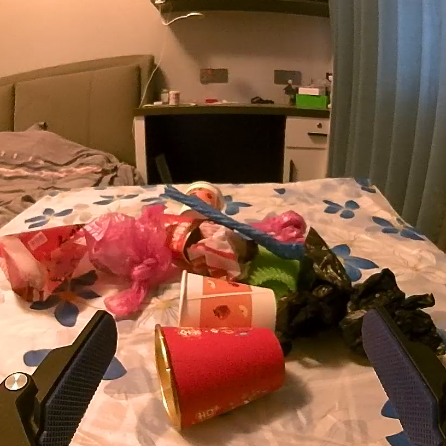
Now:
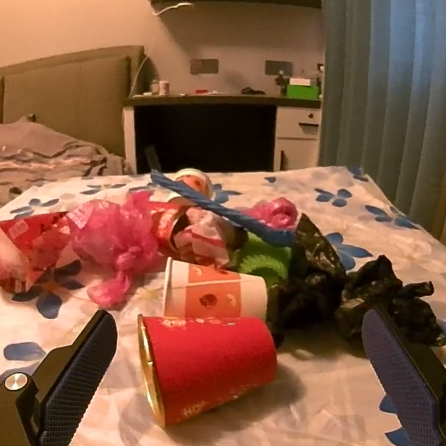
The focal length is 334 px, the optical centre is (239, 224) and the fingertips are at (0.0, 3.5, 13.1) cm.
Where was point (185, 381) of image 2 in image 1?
[200, 387]
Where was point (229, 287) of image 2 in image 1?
[241, 298]
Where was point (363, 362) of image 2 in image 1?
[366, 369]
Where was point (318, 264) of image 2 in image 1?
[326, 277]
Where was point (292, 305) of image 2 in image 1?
[300, 316]
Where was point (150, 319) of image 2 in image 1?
[167, 329]
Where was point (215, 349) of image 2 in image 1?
[228, 357]
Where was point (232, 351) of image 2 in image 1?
[244, 359]
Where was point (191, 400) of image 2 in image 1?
[205, 405]
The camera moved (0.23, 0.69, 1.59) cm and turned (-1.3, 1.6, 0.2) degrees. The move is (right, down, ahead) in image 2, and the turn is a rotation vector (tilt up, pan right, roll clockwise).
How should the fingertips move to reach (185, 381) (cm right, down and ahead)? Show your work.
Same point in image 1: (200, 387)
Lens distortion: too large to triangulate
Estimated depth ≈ 17.9 cm
Right of the camera ≈ -3.2 cm
Down from the camera ≈ 9.2 cm
From the fingertips = (right, down, depth) − fingertips = (-3.2, 9.2, 17.9) − (0.0, 3.5, 13.1) = (-3.2, 5.7, 4.8) cm
Between the fingers? no
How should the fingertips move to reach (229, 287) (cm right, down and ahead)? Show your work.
Same point in image 1: (241, 298)
Lens distortion: small
Without the rotation = (241, 298) rotated by (1.3, -1.6, -0.2) degrees = (232, 290)
Shift in x = 232 − 229 = 3 px, too small to triangulate
Estimated depth ≈ 25.9 cm
Right of the camera = (x − centre x) × depth / focal length = (229 − 239) × 25.9 / 334 = -0.8 cm
Down from the camera = (y − centre y) × depth / focal length = (287 − 224) × 25.9 / 334 = 4.9 cm
From the fingertips = (right, down, depth) − fingertips = (-0.8, 4.9, 25.9) − (0.0, 3.5, 13.1) = (-0.8, 1.4, 12.8) cm
Between the fingers? no
